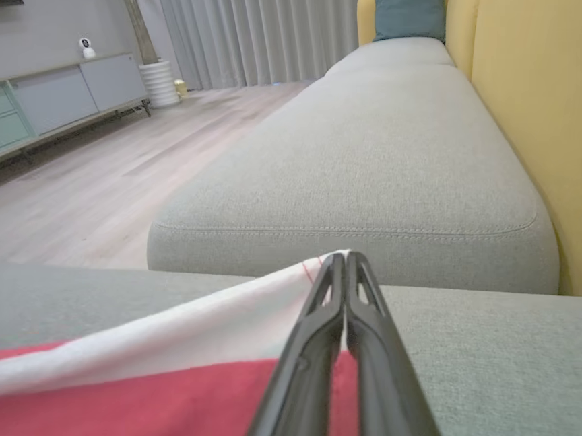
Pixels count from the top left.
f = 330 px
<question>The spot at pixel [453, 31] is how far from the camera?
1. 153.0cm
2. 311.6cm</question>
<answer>1</answer>
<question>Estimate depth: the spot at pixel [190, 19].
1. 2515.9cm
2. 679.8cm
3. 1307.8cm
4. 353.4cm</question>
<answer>4</answer>
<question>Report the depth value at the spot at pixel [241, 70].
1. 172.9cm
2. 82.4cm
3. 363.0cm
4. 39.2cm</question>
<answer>3</answer>
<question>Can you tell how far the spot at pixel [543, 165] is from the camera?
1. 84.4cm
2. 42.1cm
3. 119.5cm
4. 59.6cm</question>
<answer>2</answer>
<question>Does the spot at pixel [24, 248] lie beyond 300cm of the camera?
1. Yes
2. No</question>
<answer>2</answer>
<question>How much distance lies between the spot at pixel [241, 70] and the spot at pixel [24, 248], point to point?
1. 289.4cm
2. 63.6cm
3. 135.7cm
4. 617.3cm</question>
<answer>1</answer>
